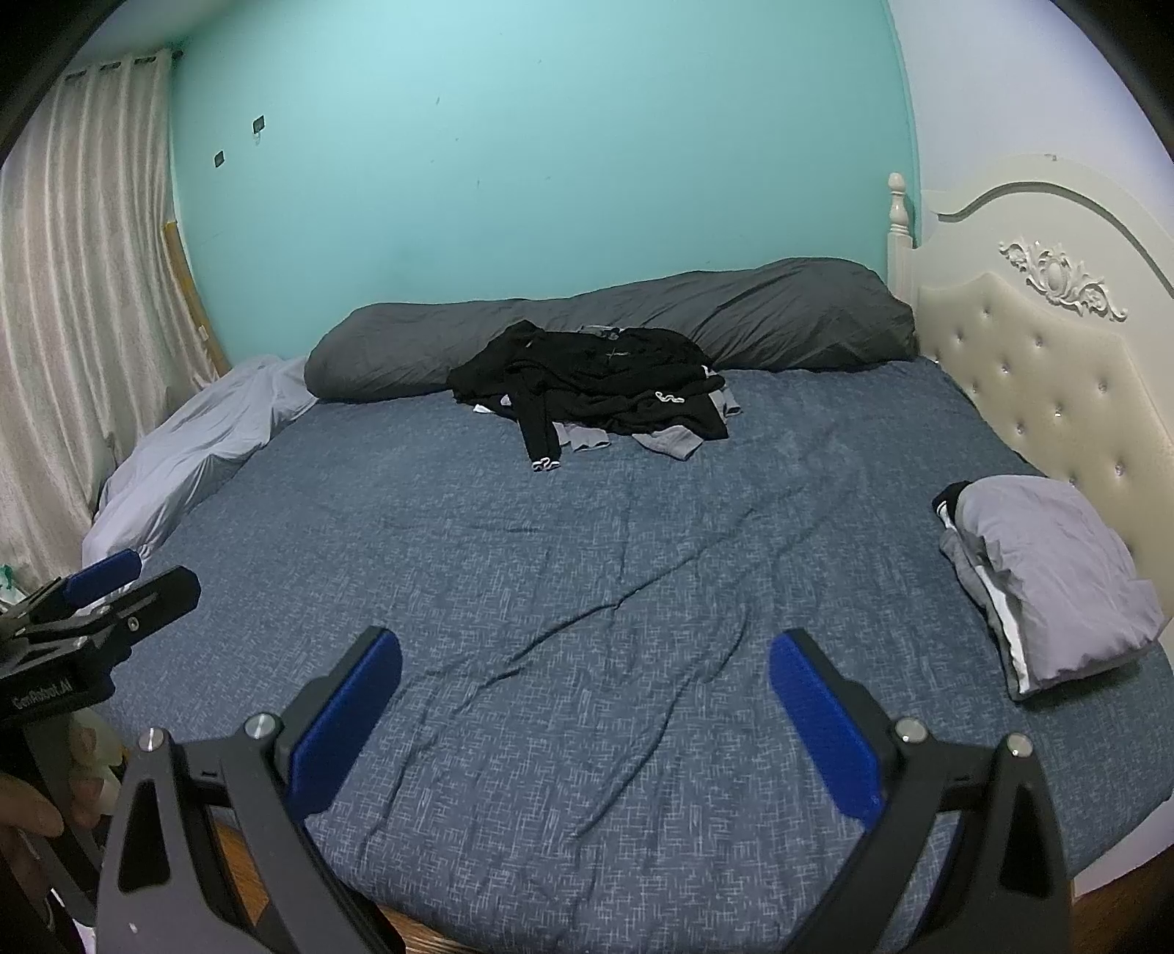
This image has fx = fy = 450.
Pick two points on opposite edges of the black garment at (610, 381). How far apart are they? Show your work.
Actual size ≈ 54.9 cm
Edges: (482, 404), (706, 365)
Size in pixels = √((706 - 482)² + (404 - 365)²) = 227 px
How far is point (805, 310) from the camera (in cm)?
97.1
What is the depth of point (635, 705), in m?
0.453
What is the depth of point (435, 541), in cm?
70.7
